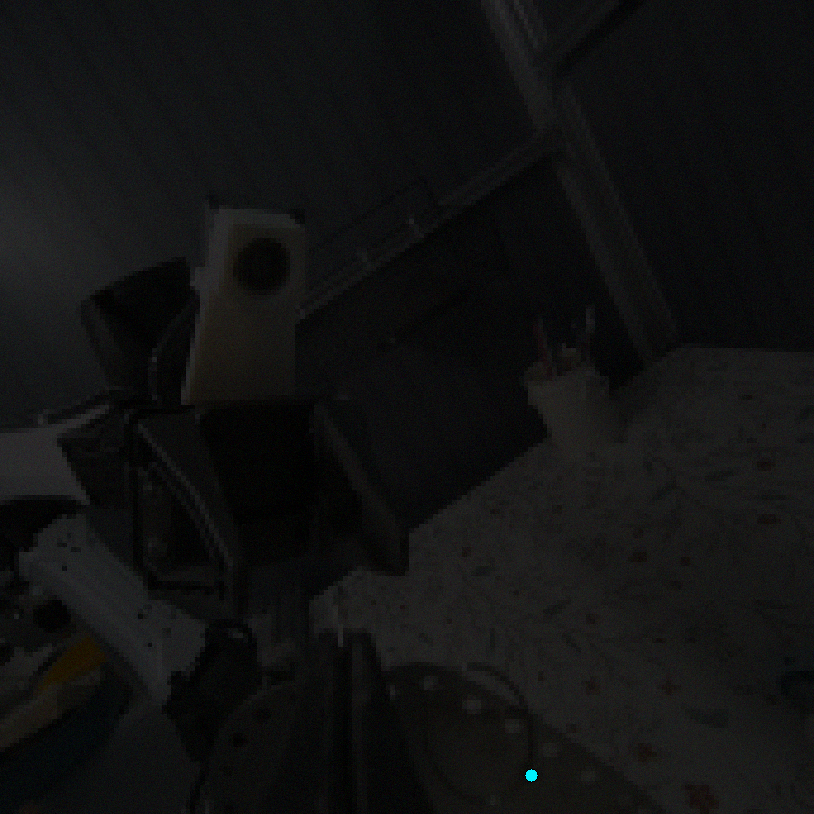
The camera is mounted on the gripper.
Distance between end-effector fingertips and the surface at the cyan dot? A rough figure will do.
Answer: 42 millimeters
